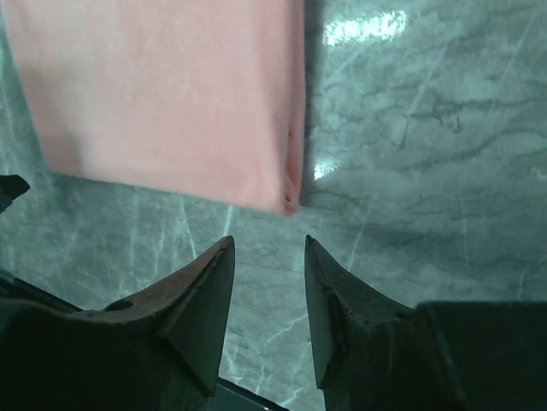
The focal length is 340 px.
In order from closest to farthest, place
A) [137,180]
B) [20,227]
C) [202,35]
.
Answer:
[202,35]
[137,180]
[20,227]

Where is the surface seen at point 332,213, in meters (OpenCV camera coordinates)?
(0.025, 0.005, 0.166)

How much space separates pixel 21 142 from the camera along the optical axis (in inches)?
12.28

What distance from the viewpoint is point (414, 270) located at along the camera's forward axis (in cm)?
15.3

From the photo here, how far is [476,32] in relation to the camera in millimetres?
114

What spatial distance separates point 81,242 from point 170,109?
20.4 centimetres

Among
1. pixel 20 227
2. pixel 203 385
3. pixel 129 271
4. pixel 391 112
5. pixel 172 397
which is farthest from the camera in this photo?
pixel 20 227

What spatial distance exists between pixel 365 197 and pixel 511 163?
0.057m

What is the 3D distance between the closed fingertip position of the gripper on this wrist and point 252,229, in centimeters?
4.8

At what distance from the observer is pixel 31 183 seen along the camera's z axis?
1.084 feet

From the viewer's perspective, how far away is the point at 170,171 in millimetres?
194

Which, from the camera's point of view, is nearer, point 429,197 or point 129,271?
point 429,197

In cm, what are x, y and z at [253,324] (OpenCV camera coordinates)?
(-1.8, 8.0, 22.3)

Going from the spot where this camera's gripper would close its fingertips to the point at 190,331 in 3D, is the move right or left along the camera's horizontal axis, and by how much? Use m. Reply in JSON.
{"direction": "left", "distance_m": 0.017}

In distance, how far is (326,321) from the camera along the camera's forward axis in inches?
3.16

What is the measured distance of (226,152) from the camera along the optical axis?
0.172 m

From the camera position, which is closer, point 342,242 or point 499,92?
point 499,92

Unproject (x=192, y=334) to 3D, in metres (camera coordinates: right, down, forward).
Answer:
(-0.022, 0.033, 0.084)

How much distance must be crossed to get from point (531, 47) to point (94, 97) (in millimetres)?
227

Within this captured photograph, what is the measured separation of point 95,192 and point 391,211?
23.6 cm

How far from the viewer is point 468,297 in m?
0.144

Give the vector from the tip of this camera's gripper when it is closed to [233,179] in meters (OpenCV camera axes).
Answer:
(-0.019, -0.031, 0.024)

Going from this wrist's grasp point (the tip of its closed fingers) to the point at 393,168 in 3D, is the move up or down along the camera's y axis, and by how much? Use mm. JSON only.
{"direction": "up", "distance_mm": 34}

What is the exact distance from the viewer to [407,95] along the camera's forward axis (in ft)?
0.431

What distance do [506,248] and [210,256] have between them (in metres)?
0.114

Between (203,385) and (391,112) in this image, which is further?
(391,112)

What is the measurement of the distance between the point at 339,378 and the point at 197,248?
0.175 metres
